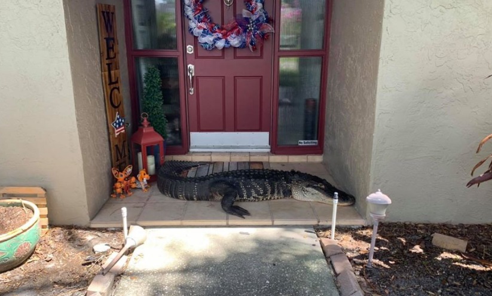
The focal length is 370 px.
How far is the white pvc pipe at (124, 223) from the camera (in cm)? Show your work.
Opposite edges: (122, 207), (126, 239)
True span: about 25.9 cm
Span in the image = sqrt((126 - 122)^2 + (239 - 207)^2) = 32 px
Distance from the camera = focal length * true span / span in the image = 370 * 25.9 / 32 = 299.5 cm
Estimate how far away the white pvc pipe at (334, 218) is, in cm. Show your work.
Opposite edges: (336, 192), (332, 240)
True span: about 39.7 cm
Span in the image = sqrt((336 - 332)^2 + (240 - 192)^2) = 48 px
Distance from the camera = focal length * true span / span in the image = 370 * 39.7 / 48 = 306.0 cm
